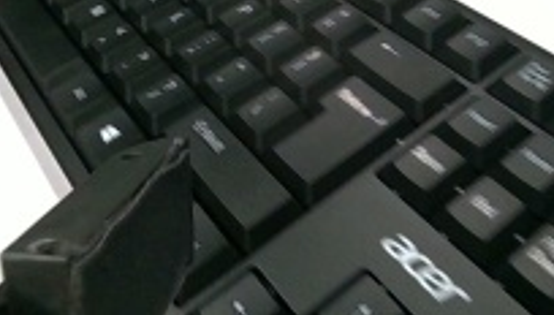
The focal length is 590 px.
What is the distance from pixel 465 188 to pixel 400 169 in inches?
0.66

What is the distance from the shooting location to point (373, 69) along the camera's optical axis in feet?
0.56

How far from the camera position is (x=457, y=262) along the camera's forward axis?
13.1 cm

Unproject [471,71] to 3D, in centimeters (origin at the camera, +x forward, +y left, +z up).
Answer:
(16.3, -5.6, 2.4)

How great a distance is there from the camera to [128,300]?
0.07m

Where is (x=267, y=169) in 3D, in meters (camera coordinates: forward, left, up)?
(0.158, 0.002, -0.003)

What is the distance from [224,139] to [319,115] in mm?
27

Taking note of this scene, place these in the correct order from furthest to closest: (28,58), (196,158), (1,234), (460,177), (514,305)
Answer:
(28,58) > (1,234) > (196,158) > (460,177) > (514,305)

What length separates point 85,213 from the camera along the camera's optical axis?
6.8 cm

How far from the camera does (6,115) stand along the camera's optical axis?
223 millimetres

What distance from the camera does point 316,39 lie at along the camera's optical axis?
18.8 cm

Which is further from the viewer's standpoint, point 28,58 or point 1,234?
point 28,58

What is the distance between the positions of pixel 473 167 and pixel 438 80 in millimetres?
29

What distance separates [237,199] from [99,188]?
81 millimetres

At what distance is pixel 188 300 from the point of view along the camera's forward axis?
14.1 centimetres

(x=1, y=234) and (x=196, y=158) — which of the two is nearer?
(x=196, y=158)

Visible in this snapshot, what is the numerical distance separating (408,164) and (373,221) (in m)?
0.02

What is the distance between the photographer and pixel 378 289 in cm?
13.0

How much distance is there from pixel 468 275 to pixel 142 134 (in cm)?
10.4

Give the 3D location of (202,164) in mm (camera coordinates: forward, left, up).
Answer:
(164, 20, -2)

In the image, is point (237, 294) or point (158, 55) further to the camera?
point (158, 55)

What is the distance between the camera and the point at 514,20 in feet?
0.66

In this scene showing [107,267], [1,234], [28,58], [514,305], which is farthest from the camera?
[28,58]
